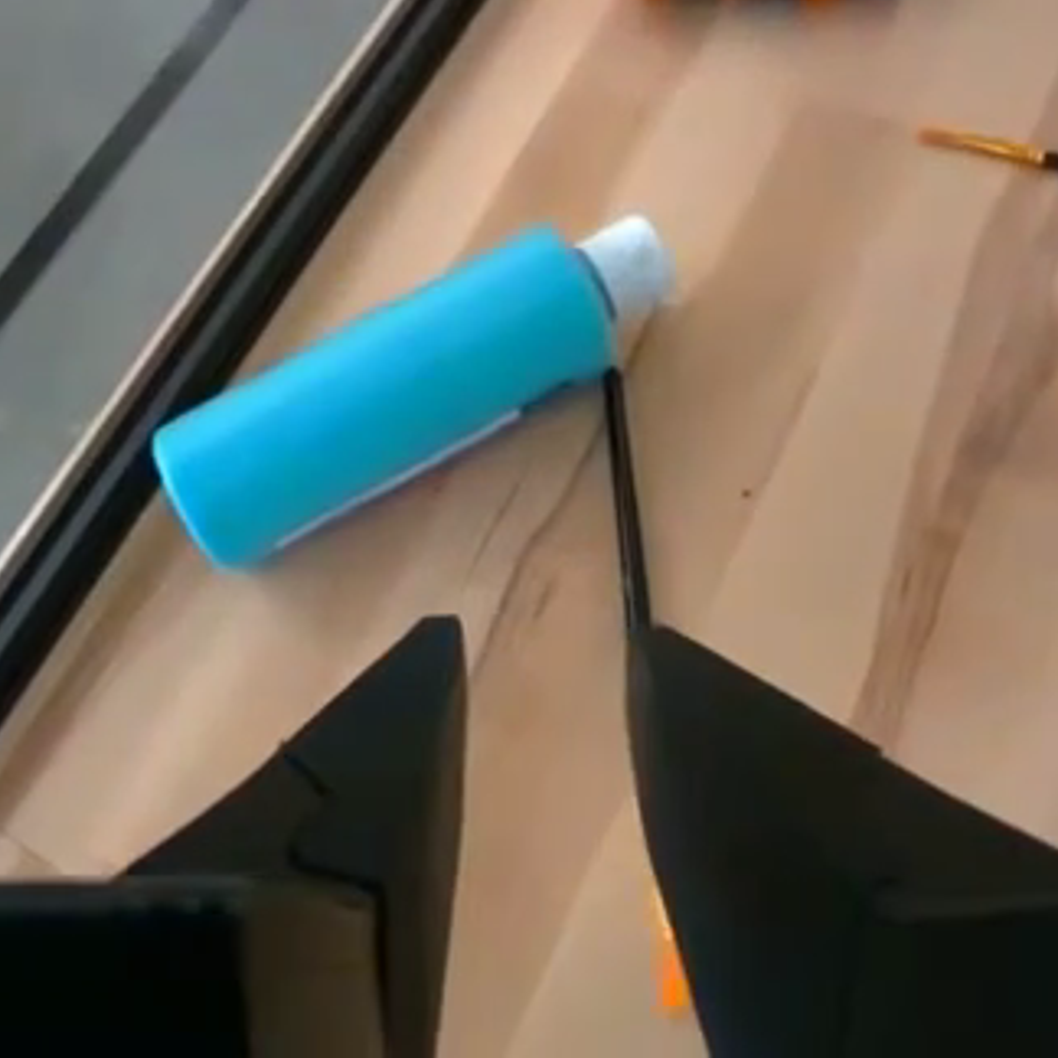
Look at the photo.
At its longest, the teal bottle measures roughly sixteen centimetres.
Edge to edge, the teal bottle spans five centimetres.
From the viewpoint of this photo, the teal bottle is thirty centimetres away.
